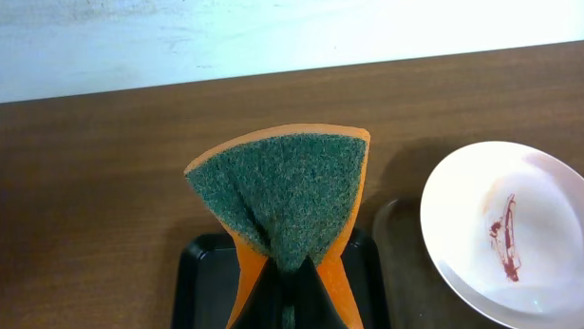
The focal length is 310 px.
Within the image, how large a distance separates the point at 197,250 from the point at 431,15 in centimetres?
42.9

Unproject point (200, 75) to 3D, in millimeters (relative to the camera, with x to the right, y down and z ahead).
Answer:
(-140, -136, 472)

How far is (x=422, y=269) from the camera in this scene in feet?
1.036

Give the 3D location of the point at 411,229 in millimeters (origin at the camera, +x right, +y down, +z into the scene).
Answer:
(132, 72, 338)

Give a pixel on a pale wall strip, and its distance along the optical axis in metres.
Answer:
[273,30], 0.421 metres

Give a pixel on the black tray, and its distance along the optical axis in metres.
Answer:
(200, 287), 0.314 metres

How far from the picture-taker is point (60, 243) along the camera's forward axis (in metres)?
0.351

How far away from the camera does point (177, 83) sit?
47.9cm

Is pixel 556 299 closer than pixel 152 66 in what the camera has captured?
Yes

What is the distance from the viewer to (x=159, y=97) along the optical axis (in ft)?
1.527

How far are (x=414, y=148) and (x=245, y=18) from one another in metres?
0.278

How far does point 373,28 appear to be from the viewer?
43.1 cm

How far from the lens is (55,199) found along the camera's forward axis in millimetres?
382

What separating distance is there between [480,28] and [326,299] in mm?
521

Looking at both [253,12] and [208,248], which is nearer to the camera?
[208,248]

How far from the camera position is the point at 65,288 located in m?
0.325

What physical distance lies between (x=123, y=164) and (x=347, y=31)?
354mm

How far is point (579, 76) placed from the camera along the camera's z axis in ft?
1.477
